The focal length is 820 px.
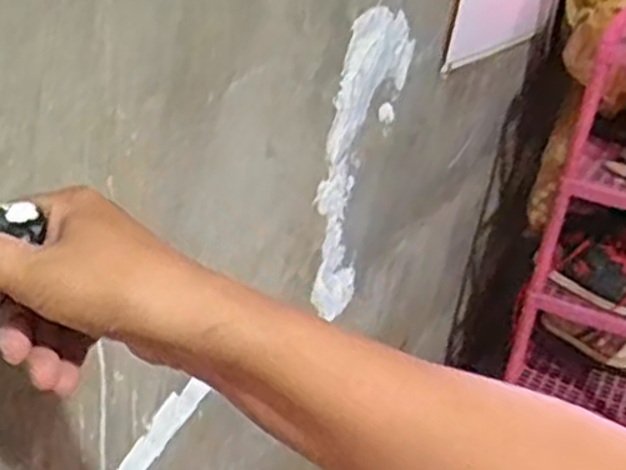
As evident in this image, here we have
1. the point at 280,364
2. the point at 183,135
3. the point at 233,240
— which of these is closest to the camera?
the point at 280,364

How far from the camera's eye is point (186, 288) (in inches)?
14.16

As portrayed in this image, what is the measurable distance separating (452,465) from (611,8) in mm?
1248

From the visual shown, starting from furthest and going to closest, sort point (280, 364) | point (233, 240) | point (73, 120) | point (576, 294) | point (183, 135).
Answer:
point (576, 294) > point (233, 240) > point (183, 135) > point (73, 120) > point (280, 364)

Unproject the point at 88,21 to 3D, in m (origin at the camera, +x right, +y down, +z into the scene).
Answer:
(-0.132, -0.125, 0.468)

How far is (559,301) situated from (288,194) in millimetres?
715

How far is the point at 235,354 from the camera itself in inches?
13.89

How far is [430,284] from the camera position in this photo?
1495 millimetres

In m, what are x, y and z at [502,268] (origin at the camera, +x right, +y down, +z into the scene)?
(0.337, 0.059, 1.525)

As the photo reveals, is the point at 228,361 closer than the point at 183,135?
Yes

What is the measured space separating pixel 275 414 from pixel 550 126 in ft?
3.87

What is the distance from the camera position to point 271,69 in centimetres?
67.4

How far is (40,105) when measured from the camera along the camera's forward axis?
1.488ft

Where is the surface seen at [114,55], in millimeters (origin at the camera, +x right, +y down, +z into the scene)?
(-123, -112, 498)

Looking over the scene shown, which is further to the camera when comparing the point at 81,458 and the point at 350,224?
the point at 350,224

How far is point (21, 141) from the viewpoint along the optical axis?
1.464 ft

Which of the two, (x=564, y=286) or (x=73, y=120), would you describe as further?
(x=564, y=286)

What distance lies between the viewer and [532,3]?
128.9cm

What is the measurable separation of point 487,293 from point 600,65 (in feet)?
1.55

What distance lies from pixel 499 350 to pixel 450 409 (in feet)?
4.26

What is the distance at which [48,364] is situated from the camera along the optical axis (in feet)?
1.22

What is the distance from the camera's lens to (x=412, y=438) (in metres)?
0.36

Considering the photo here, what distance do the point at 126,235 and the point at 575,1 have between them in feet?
4.28
